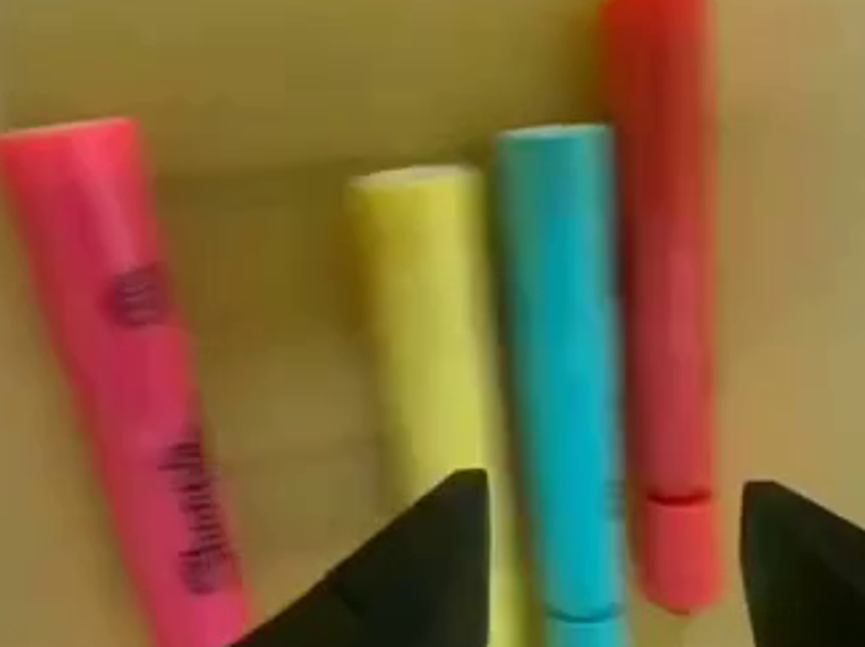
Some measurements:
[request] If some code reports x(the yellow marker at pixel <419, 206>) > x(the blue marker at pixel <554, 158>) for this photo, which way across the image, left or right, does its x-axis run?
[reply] Left
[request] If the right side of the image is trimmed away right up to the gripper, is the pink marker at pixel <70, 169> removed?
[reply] No
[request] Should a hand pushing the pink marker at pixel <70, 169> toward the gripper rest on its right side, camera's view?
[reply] No
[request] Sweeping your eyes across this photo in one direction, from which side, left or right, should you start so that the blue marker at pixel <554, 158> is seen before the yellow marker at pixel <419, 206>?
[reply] Right
